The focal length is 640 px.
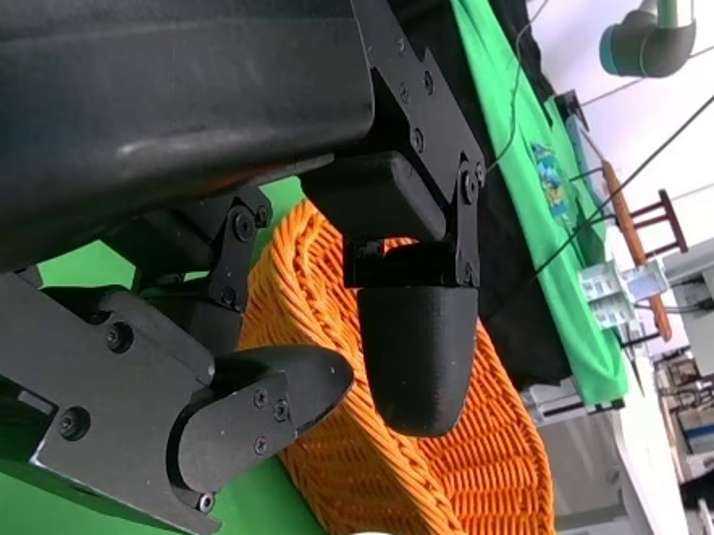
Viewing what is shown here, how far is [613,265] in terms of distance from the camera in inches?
38.40

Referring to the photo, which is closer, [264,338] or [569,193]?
[264,338]

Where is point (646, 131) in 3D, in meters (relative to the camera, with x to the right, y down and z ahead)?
(0.896, -0.419, 1.933)

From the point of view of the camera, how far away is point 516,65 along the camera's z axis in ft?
3.32

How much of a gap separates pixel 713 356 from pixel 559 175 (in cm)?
53.3

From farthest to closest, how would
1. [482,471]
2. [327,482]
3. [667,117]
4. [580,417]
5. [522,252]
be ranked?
[667,117] > [580,417] > [522,252] > [482,471] > [327,482]

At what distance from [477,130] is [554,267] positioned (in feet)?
0.80

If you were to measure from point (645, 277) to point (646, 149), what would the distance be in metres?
1.16

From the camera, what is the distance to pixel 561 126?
1486 millimetres

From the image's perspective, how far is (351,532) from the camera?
344mm

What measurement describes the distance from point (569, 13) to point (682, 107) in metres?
0.45

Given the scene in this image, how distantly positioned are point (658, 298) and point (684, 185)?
3.368ft

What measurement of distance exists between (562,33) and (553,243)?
1.14 m

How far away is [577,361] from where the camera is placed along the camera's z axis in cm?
98.0

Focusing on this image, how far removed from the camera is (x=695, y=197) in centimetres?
191.3

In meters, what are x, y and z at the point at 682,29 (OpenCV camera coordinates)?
(0.680, -0.496, 1.312)

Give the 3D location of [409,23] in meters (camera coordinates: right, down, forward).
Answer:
(0.067, -0.306, 0.813)

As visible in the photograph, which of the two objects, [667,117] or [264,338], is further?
[667,117]

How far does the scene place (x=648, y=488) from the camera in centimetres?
115.6

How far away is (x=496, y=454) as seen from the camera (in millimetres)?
483

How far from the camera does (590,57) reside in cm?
184.5

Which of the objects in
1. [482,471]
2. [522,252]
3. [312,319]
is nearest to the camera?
[312,319]

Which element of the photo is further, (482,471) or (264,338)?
(482,471)
